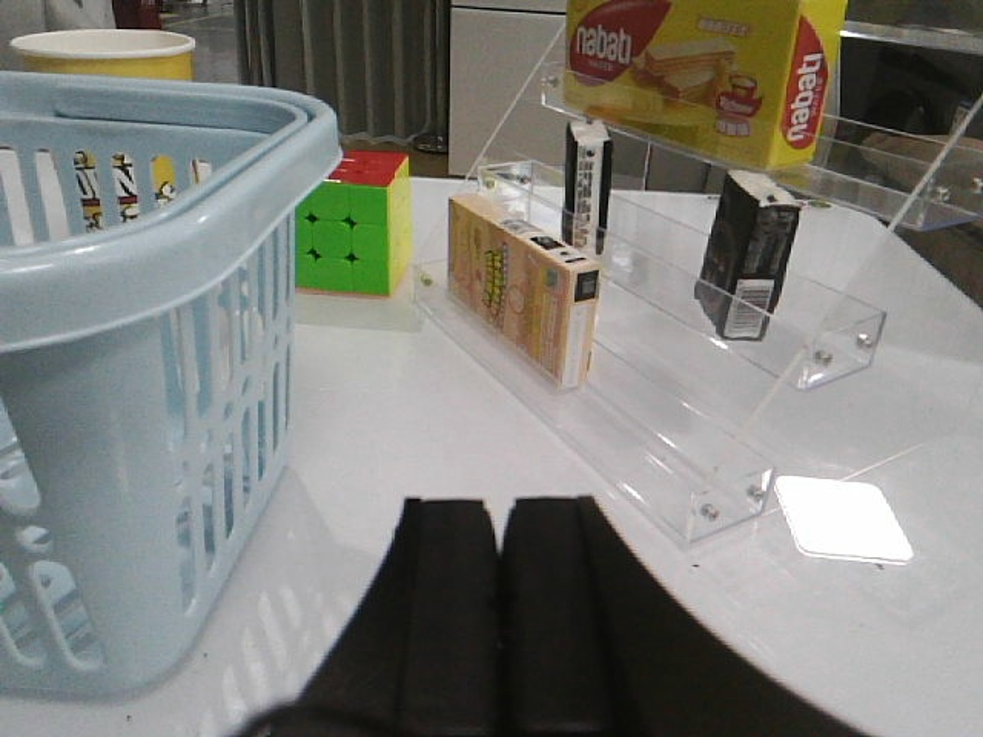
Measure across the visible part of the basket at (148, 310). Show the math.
Physical size ≈ 25.3 cm
Opposite edges: (169, 82), (169, 668)
Size in the image = 668 − 82 = 586 px
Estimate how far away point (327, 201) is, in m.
0.562
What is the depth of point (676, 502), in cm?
39.8
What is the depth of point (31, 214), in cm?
37.2
